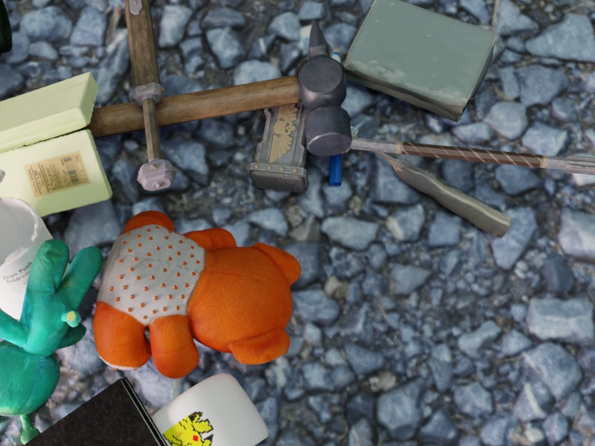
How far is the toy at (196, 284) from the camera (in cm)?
69.3
